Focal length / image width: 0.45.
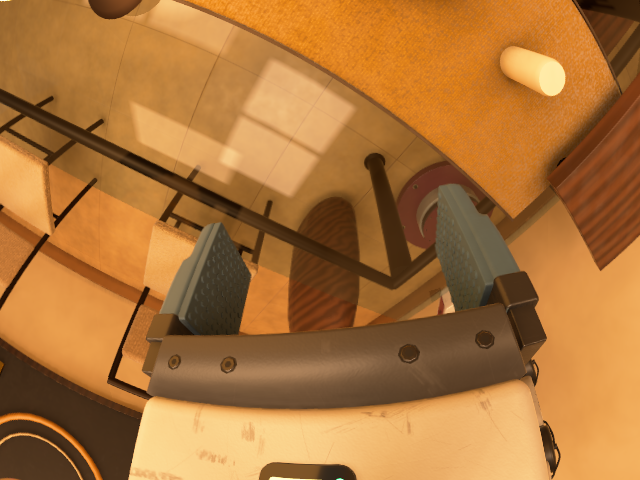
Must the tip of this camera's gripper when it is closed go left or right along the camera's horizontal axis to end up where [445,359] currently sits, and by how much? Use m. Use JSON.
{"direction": "right", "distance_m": 0.021}

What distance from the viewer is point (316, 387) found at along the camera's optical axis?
0.06 meters

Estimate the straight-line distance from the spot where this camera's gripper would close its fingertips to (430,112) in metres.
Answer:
0.34

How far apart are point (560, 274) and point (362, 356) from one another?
59.12 inches

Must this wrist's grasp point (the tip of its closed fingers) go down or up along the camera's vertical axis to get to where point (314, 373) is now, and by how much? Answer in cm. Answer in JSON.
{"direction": "down", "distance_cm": 3.2}

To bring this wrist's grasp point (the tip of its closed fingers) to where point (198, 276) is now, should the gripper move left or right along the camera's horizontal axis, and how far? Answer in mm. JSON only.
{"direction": "left", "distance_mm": 52}

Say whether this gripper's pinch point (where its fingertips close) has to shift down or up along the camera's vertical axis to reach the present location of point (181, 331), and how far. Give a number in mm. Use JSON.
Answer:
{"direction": "down", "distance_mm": 34}

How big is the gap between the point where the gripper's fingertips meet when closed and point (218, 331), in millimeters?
65

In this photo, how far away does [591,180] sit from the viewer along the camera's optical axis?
0.35 meters

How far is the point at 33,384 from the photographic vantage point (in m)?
1.06

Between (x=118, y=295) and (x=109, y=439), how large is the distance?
114.3 cm

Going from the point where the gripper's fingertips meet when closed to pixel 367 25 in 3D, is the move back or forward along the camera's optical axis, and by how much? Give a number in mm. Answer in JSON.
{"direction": "forward", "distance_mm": 166}

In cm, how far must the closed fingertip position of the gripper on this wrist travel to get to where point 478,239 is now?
6.5

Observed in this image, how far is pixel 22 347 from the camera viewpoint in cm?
117.2

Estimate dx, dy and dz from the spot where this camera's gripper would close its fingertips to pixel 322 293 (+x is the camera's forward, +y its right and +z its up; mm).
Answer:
(874, 3, -189)

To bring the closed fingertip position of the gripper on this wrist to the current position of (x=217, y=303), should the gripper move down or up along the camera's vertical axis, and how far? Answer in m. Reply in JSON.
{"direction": "down", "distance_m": 0.028}

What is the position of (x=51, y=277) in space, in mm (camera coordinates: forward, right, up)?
(1610, -2152, -301)

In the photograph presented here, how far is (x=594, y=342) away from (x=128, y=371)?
271.5 cm

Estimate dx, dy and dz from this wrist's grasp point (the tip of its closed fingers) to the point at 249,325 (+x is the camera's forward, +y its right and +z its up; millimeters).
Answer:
(2178, -595, -716)

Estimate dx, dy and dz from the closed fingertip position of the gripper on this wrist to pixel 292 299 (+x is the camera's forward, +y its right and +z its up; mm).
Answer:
(1011, -116, -240)
